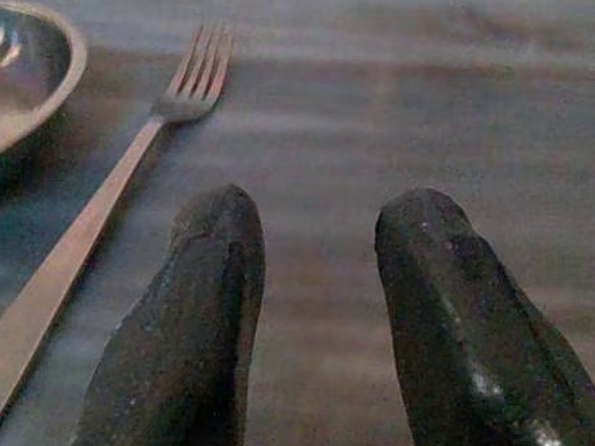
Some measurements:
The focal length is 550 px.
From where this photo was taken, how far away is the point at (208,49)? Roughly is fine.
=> About 0.27 m.
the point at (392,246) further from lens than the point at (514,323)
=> Yep.
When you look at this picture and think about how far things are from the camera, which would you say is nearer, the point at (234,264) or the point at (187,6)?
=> The point at (234,264) is the nearer one.
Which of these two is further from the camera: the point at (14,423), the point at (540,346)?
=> The point at (14,423) is more distant.
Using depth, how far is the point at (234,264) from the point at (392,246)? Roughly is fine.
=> Looks like 0.03 m.
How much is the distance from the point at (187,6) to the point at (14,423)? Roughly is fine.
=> Roughly 0.25 m.
